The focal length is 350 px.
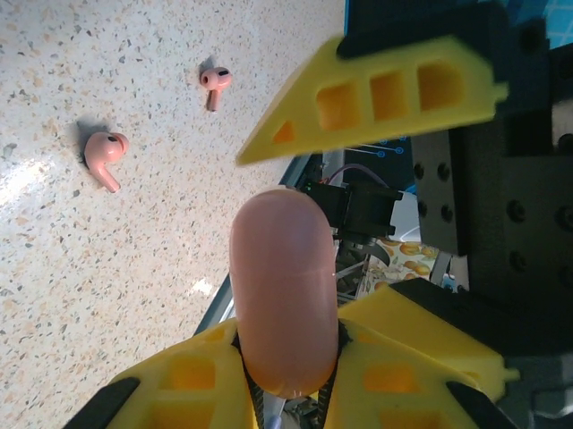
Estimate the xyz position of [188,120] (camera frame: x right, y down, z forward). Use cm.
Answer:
(-6.7, -6.4, 23.6)

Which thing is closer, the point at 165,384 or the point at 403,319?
the point at 165,384

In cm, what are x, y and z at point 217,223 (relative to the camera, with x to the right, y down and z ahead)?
(-6.2, 0.9, 31.0)

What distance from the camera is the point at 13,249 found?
14.4cm

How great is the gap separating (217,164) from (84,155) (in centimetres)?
12.9

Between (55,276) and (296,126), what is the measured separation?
0.15 metres

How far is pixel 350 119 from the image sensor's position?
0.08 metres

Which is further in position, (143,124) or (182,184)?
(182,184)

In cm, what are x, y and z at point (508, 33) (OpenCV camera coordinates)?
(5.1, -4.1, 7.9)

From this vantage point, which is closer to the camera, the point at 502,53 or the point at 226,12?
the point at 502,53

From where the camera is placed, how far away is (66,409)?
0.19 metres

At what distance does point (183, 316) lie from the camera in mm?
287

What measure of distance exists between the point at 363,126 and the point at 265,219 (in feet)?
0.12

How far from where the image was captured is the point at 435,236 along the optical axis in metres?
0.14

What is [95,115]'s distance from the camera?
0.547ft

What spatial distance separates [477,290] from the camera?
12.8 cm

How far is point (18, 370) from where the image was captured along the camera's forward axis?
0.519 ft

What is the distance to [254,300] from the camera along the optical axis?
64 millimetres

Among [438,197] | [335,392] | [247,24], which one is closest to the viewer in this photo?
[335,392]

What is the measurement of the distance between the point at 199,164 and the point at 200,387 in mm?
209

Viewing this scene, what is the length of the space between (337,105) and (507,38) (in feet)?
0.13

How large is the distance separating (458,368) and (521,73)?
77 mm

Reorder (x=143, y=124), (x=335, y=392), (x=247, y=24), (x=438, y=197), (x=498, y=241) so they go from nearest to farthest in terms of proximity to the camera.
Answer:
(x=335, y=392) → (x=498, y=241) → (x=438, y=197) → (x=143, y=124) → (x=247, y=24)
